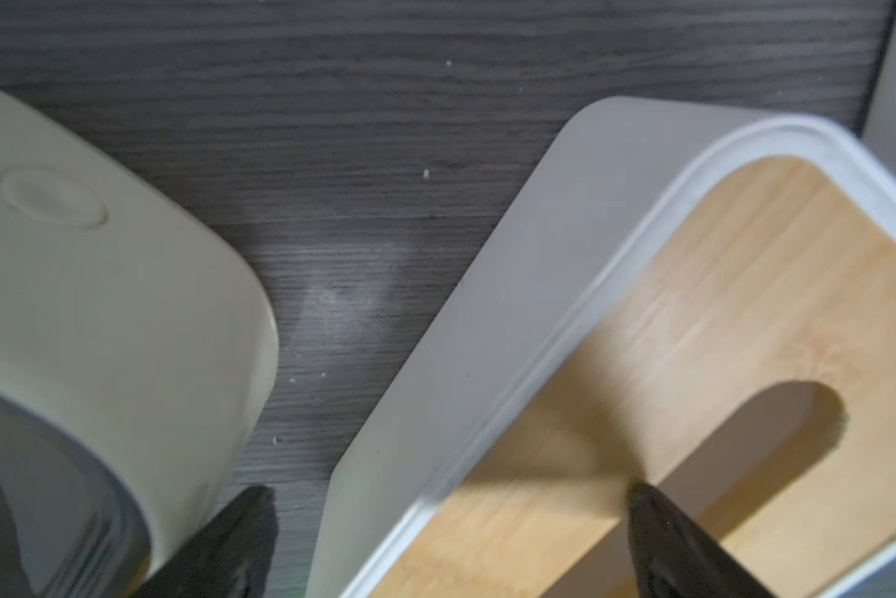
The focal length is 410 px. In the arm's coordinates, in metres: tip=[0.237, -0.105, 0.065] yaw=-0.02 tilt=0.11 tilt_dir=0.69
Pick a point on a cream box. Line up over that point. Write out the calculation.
Cream box: at (33, 283)
Spot straight below the gripper: (442, 512)
Error right in the picture ~ -0.068 m
Error up in the picture ~ 0.057 m
Picture right, in the arm's axes = (cos(yaw), sin(yaw)) = (cos(-0.02), sin(-0.02)) = (1.000, -0.020)
Picture up, in the arm's axes = (-sin(yaw), cos(yaw)) = (0.020, 1.000)
Move = error right * picture right + error up * picture up = -0.068 * (1.000, -0.020) + 0.057 * (0.020, 1.000) = (-0.067, 0.058) m
Target = tip + move = (0.237, -0.105) + (-0.067, 0.058) = (0.170, -0.047) m
Distance to move = sqrt((-0.067)**2 + 0.058**2) = 0.089 m
Lined up before the move (within 0.02 m)? 0.089 >= 0.02, so no
